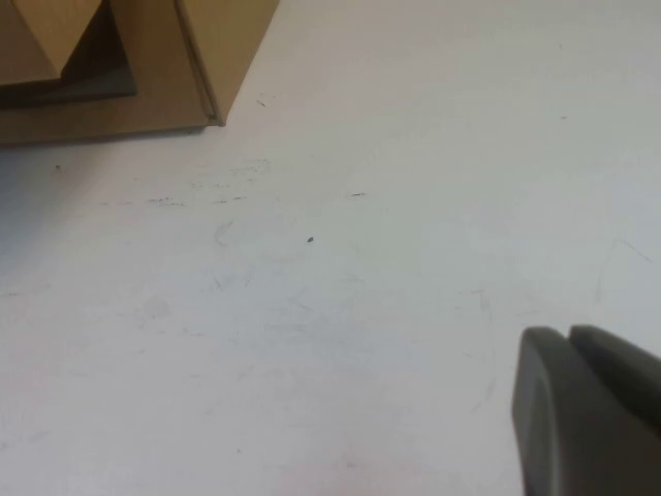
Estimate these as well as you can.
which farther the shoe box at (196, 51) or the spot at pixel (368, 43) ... spot at pixel (368, 43)
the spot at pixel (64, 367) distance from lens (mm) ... 316
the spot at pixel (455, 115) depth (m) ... 0.431
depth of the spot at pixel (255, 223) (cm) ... 37.9
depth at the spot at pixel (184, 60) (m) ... 0.440
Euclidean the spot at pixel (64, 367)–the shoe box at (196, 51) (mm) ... 236
